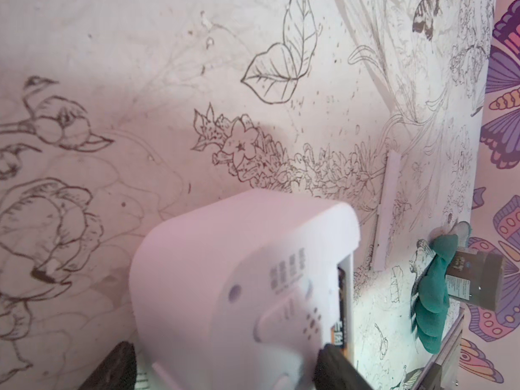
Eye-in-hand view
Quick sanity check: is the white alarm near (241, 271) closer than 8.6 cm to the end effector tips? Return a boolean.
true
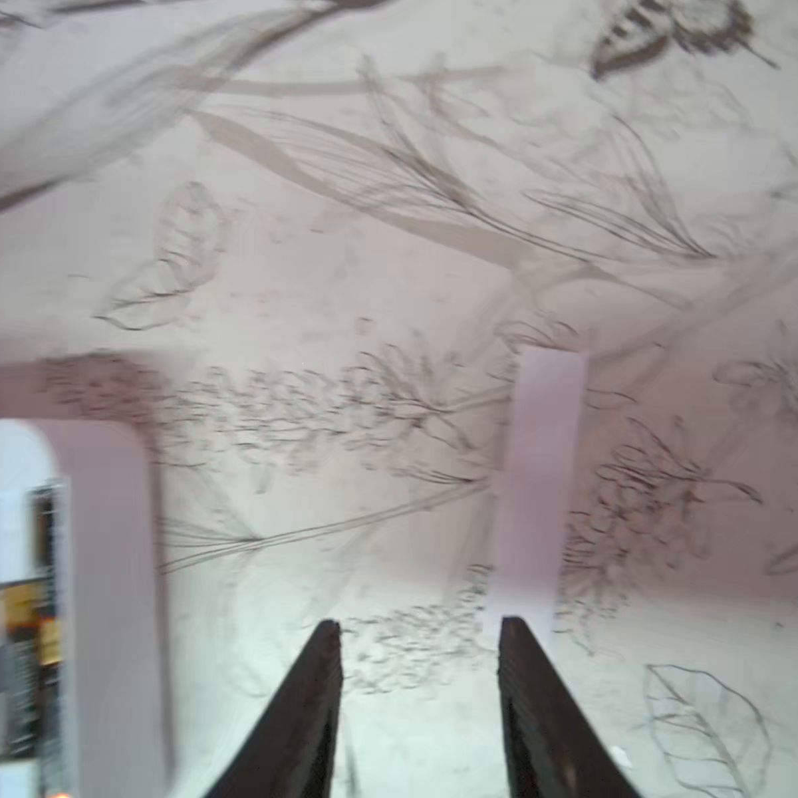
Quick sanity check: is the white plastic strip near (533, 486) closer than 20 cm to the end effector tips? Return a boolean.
true
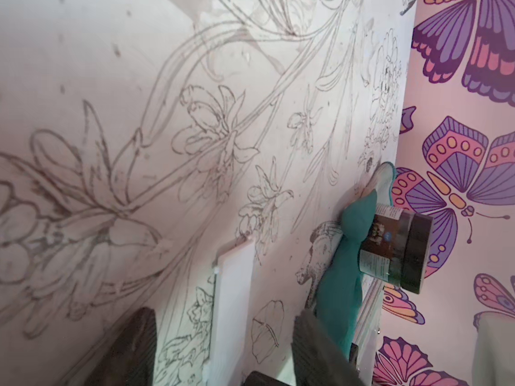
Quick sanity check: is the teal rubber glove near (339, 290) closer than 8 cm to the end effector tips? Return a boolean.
false
